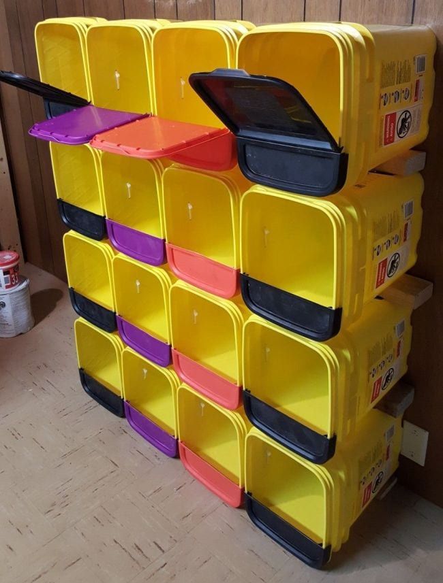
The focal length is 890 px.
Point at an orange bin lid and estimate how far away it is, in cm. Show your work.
Location: (156, 137)
Edge pixels: (90, 143), (230, 132)
Apparent span = sqrt((230 - 90)^2 + (143 - 132)^2) = 140 px
True span ≈ 30.5 cm
Distance from the camera = focal length * true span / apparent span = 890 * 30.5 / 140 = 193.9 cm
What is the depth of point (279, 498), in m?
2.227
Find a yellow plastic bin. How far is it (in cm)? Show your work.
Location: (323, 100)
Edge pixels: (221, 118), (433, 79)
Apparent span = sqrt((433 - 221)^2 + (118 - 79)^2) = 216 px
True span ≈ 43.1 cm
Distance from the camera = focal length * true span / apparent span = 890 * 43.1 / 216 = 177.6 cm
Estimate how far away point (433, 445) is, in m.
2.242
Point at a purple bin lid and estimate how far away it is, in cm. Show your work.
Location: (81, 124)
Edge pixels: (29, 132), (148, 113)
Apparent span = sqrt((148 - 29)^2 + (132 - 113)^2) = 121 px
True span ≈ 29.3 cm
Distance from the camera = focal length * true span / apparent span = 890 * 29.3 / 121 = 215.5 cm
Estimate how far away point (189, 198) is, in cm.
218.0
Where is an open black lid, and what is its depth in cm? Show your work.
Location: (274, 131)
Edge pixels: (195, 73), (339, 188)
Apparent span = sqrt((339 - 195)^2 + (188 - 73)^2) = 184 px
True span ≈ 36.4 cm
Distance from the camera = focal length * true span / apparent span = 890 * 36.4 / 184 = 176.1 cm
